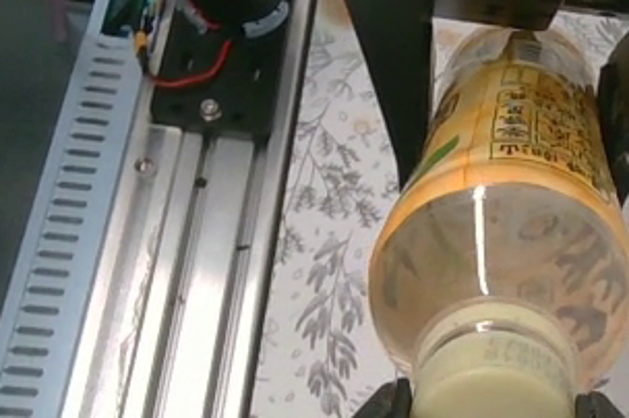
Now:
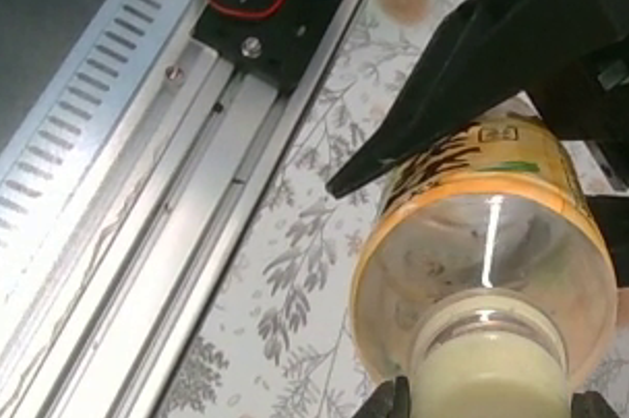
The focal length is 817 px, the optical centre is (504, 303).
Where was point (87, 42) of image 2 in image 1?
[53, 167]
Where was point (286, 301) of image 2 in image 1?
[328, 349]
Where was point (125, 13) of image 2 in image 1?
[80, 126]
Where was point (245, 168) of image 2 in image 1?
[245, 232]
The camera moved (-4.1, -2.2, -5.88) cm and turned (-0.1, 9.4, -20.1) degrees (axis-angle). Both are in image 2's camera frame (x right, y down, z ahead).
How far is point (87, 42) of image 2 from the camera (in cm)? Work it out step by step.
In image 1: (53, 167)
Lens distortion: small
With the camera's turn undone = (53, 167) rotated by (0.1, -9.4, 20.1) degrees = (-52, -37)
Shift in x = -52 - 87 = -139 px
Pixels from centre = -52 - 504 = -556 px
Depth = (focal length * move right - pixels from centre * move ahead) / shift = (817 * (-4.1) - (-556) * (-5.88)) / (-139) = (-3349.7 - 3269.28) / (-139) = -6618.98 / (-139) = 47.6 cm
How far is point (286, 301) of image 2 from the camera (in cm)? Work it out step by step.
In image 1: (328, 349)
Lens distortion: small
With the camera's turn undone = (328, 349) rotated by (0.1, -9.4, 20.1) degrees = (179, 259)
Shift in x = 179 - 286 = -107 px
Pixels from centre = 179 - 504 = -325 px
Depth = (focal length * move right - pixels from centre * move ahead) / shift = (817 * (-4.1) - (-325) * (-5.88)) / (-107) = (-3349.7 - 1911) / (-107) = -5260.7 / (-107) = 49.2 cm
